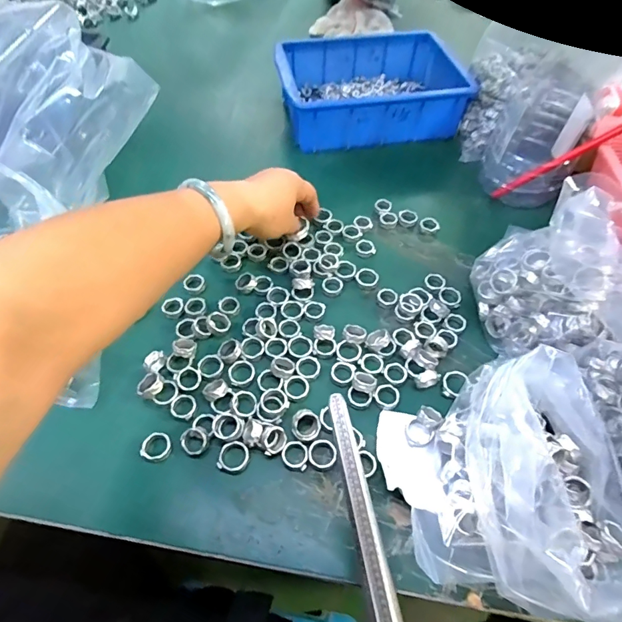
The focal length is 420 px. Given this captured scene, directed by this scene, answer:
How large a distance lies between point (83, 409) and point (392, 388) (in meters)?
0.259

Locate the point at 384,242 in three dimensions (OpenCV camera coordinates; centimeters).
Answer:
(8.2, -7.7, 47.3)

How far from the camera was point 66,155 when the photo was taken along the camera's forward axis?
0.388m

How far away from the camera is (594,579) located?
0.898 feet

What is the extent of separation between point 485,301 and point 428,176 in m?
0.228

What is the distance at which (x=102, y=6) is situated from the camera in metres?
0.801

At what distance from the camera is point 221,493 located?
12.47 inches

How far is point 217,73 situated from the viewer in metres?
0.691

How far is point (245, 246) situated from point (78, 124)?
7.29 inches

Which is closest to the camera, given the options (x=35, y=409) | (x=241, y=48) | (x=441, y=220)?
(x=35, y=409)

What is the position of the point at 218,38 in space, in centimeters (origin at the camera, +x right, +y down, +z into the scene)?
(-16.7, -49.1, 76.0)

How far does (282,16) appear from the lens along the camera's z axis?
0.827 m

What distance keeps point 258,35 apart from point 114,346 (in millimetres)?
683

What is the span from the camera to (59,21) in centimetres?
37.8

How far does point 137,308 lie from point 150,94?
0.361 meters

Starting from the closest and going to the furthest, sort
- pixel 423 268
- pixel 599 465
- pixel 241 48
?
pixel 599 465
pixel 423 268
pixel 241 48

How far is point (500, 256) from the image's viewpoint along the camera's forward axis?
16.36 inches

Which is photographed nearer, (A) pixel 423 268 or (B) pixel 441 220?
(A) pixel 423 268

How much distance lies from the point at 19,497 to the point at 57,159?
0.938ft

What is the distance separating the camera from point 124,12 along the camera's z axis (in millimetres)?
789

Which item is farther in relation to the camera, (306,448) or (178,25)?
(178,25)

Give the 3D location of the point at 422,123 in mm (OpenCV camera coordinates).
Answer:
(147, -248, 558)

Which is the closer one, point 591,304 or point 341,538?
point 341,538
